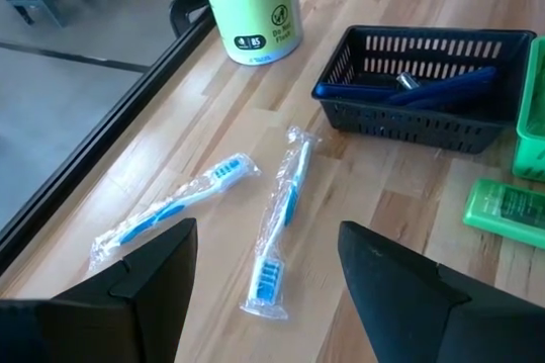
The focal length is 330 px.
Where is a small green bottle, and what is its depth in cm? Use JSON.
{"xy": [514, 211], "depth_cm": 22.6}
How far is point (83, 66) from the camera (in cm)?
239.4
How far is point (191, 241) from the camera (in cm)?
9.5
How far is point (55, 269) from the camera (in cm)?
33.4
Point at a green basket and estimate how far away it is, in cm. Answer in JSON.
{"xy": [536, 164], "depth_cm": 23.8}
